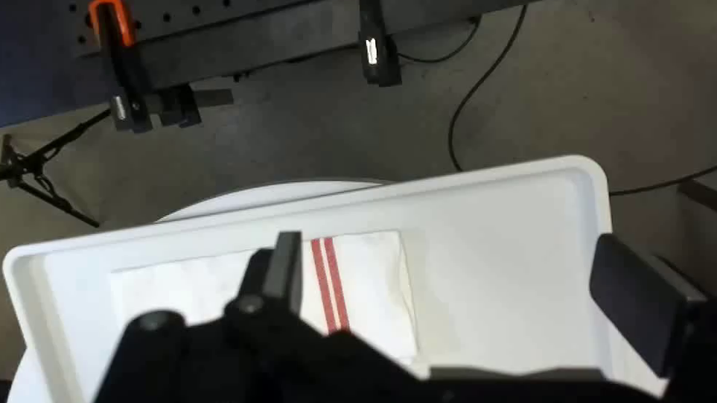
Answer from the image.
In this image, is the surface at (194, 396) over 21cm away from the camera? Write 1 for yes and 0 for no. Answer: 0
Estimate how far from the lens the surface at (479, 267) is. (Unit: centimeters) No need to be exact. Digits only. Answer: 57
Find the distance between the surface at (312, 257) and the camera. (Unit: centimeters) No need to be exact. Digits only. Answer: 58
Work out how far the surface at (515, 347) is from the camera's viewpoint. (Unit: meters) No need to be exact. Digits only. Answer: 0.58
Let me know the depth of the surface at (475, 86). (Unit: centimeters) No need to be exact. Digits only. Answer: 124
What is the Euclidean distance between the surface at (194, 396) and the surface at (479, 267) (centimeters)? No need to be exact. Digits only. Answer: 48
